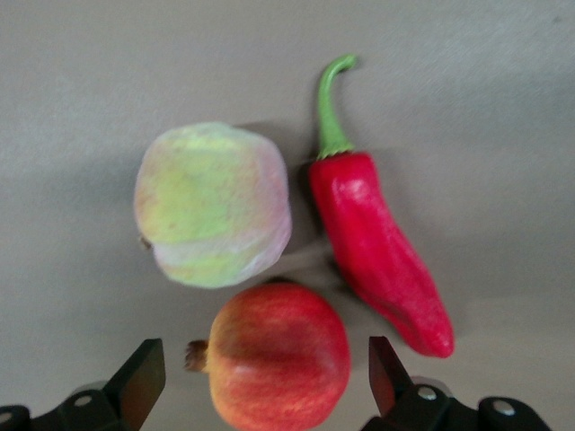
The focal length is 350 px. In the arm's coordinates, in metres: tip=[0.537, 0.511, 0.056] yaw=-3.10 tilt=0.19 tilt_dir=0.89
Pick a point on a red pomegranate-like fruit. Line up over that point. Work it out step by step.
Red pomegranate-like fruit: pixel (276, 358)
Where the gripper would land: (266, 343)
Offset right in the image ≈ 0.005 m
Offset up in the image ≈ -0.005 m
Image right, in the arm's axes = (cos(yaw), sin(yaw)) = (cos(-3.10), sin(-3.10)) = (-0.999, -0.042)
Image up, in the arm's axes = (-sin(yaw), cos(yaw)) = (0.042, -0.999)
Move = offset right × image right + offset up × image up = 0.005 × (-0.999, -0.042) + (-0.005) × (0.042, -0.999) = (-0.005, 0.005) m
Target = tip + move = (0.537, 0.511) + (-0.005, 0.005) = (0.532, 0.516) m
Distance to move = √((-0.005)² + 0.005²) = 0.007 m
Lined up before the move (within 0.02 m)? 0.007 < 0.02, so yes
